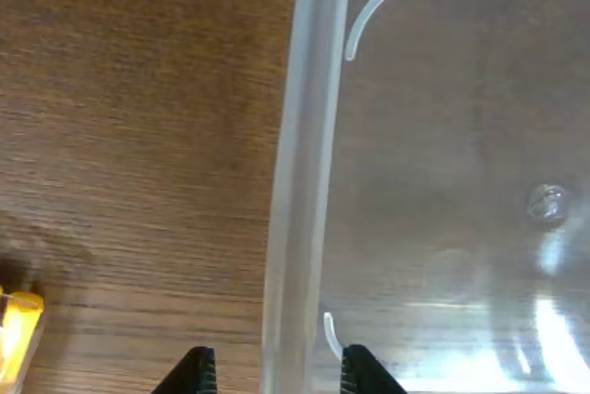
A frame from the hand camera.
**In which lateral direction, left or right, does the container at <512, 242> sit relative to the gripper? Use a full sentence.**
Horizontally, the container at <512, 242> is offset from the gripper to the right.

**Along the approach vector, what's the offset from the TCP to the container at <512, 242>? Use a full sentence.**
Only counting the approach direction, the container at <512, 242> is forward of the fingertip plane by 7.8 centimetres.

